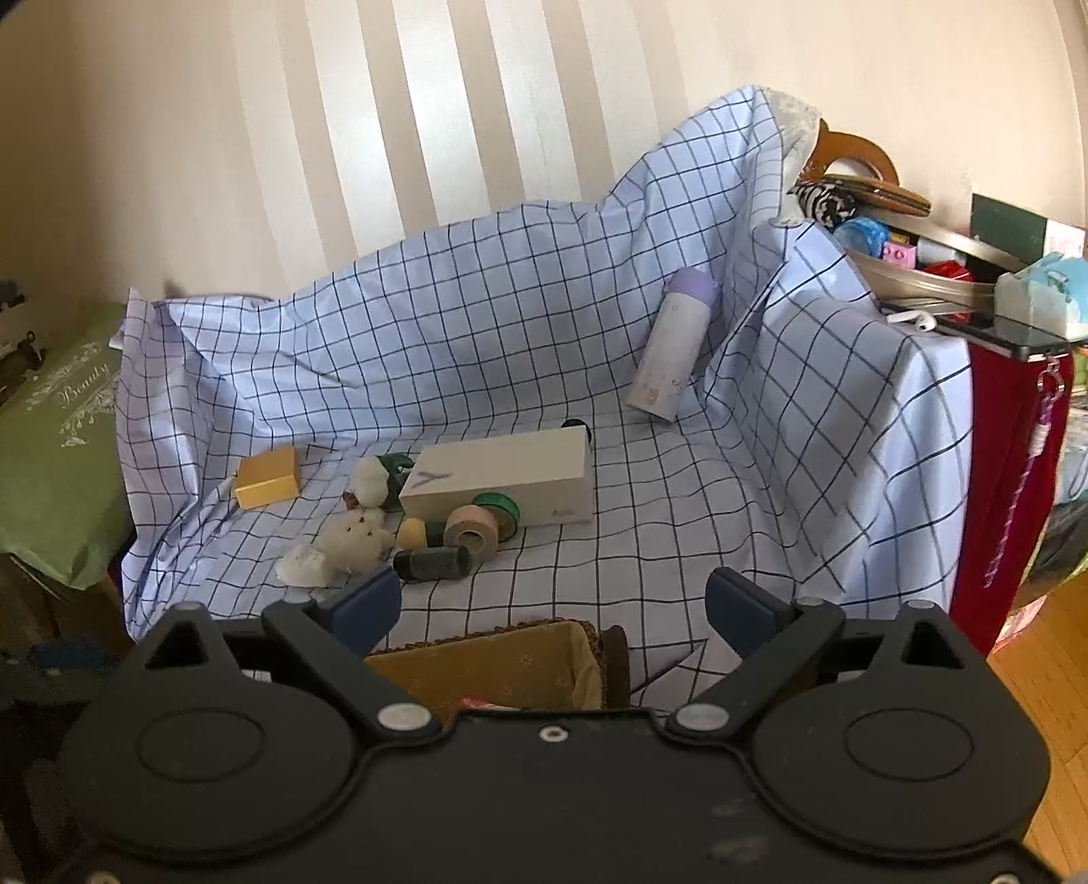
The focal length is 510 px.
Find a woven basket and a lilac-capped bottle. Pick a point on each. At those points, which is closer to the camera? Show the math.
Woven basket: pixel (544, 640), depth ≈ 33.8 cm
Lilac-capped bottle: pixel (672, 339), depth ≈ 55.2 cm
Comparison: 33.8 < 55.2
Closer to the camera: woven basket
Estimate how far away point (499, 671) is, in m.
0.340
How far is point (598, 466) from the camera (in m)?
0.529
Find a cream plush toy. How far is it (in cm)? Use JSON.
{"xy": [358, 536], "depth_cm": 42.6}
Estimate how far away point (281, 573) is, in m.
0.421
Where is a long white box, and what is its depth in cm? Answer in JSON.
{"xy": [503, 476], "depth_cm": 45.5}
